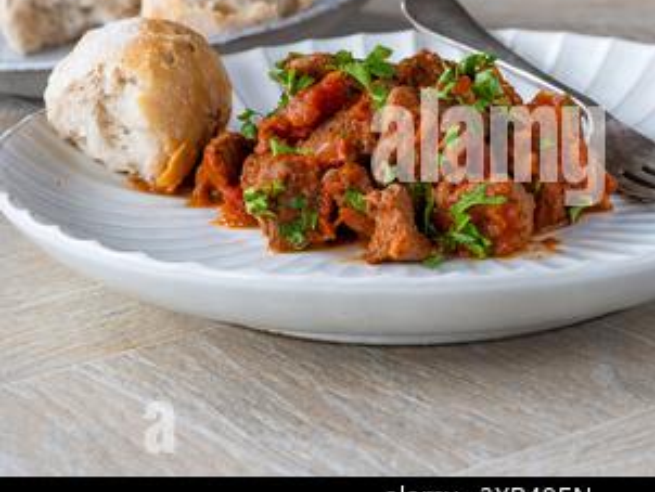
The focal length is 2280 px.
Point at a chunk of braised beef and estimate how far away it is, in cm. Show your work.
Location: (287, 200)
Opposite edges: (261, 154), (311, 246)
Size in the image = sqrt((311 - 261)^2 + (246 - 154)^2) = 105 px
Physical size: about 3.1 cm
Distance from the camera = focal length * physical size / size in the image = 2280 * 3.1 / 105 = 67.3 cm
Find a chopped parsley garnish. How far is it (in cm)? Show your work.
Location: (469, 226)
Opposite edges: (467, 250), (480, 185)
Size in the image = sqrt((480 - 467)^2 + (250 - 185)^2) = 66 px
Physical size: about 1.9 cm
Distance from the camera = focal length * physical size / size in the image = 2280 * 1.9 / 66 = 65.6 cm
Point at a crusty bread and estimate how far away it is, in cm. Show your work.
Location: (142, 98)
Opposite edges: (48, 83), (228, 113)
Size in the image = sqrt((228 - 48)^2 + (113 - 83)^2) = 182 px
Physical size: about 6.0 cm
Distance from the camera = focal length * physical size / size in the image = 2280 * 6.0 / 182 = 75.2 cm
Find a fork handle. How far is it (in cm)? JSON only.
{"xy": [473, 35], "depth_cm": 83.7}
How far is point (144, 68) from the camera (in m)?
0.747
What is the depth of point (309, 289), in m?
0.617
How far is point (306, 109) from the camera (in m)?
0.710
